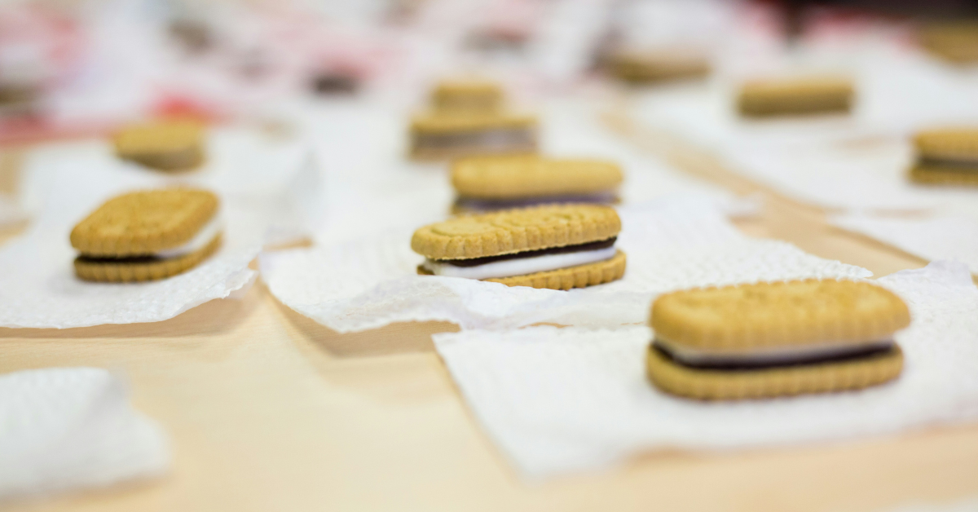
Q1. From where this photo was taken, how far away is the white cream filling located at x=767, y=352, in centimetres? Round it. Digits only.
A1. 27

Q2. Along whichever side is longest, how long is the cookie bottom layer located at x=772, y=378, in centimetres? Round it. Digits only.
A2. 6

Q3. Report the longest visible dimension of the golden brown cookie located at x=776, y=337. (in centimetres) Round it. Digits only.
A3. 6

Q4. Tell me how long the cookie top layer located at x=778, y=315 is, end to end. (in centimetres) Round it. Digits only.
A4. 6

